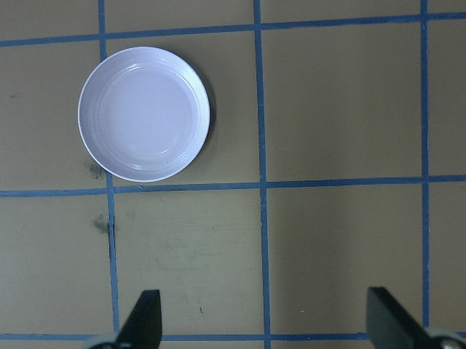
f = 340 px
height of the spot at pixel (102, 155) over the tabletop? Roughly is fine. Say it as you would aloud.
two centimetres
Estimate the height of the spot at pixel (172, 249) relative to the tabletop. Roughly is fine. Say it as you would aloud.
zero centimetres
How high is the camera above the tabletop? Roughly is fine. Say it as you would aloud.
fifty-two centimetres
